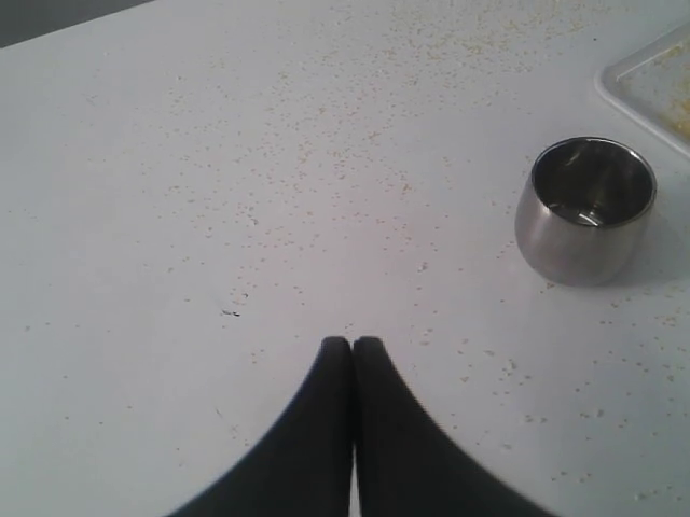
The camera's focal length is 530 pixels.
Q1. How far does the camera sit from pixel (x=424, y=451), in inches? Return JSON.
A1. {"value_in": 2.9}

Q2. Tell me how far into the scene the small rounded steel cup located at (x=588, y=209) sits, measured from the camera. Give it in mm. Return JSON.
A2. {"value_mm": 352}

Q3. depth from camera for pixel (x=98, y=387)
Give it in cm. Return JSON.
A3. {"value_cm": 36.1}

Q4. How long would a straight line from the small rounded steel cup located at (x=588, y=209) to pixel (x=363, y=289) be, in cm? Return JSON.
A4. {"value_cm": 15.8}

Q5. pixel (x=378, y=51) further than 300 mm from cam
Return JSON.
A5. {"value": true}

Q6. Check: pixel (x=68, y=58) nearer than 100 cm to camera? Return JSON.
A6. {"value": true}

